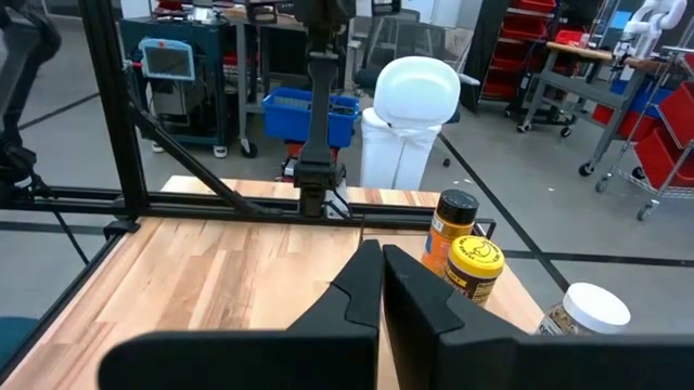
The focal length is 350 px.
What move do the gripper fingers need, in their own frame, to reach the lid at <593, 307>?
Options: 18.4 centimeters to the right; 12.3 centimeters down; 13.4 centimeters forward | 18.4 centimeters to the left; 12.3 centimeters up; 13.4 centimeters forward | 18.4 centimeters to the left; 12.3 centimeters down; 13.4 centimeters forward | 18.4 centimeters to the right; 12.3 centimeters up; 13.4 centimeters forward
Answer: 18.4 centimeters to the right; 12.3 centimeters down; 13.4 centimeters forward
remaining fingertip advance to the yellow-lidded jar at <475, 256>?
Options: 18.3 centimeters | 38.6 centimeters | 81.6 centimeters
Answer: 18.3 centimeters
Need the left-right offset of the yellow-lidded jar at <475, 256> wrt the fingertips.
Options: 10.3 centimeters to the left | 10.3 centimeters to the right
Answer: 10.3 centimeters to the right
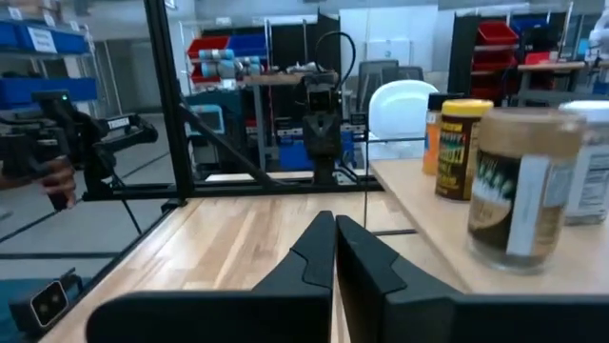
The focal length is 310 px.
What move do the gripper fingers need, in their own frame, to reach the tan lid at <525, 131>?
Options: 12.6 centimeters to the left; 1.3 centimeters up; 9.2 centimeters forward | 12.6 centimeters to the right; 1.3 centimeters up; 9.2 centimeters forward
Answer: 12.6 centimeters to the right; 1.3 centimeters up; 9.2 centimeters forward
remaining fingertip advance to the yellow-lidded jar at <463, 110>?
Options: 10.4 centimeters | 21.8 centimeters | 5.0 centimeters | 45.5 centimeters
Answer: 21.8 centimeters
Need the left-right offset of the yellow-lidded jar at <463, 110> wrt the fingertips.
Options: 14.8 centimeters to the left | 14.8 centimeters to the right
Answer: 14.8 centimeters to the right
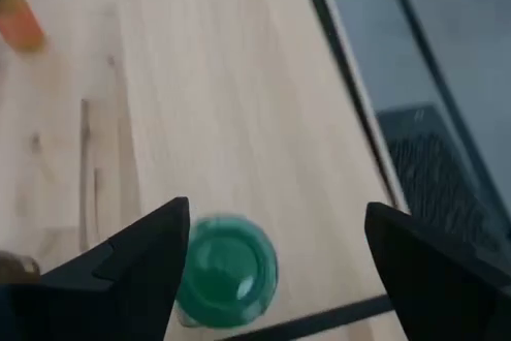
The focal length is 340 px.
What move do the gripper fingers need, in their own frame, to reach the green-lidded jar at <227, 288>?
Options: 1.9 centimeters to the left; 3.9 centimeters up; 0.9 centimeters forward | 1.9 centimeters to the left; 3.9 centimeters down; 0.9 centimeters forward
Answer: 1.9 centimeters to the left; 3.9 centimeters down; 0.9 centimeters forward
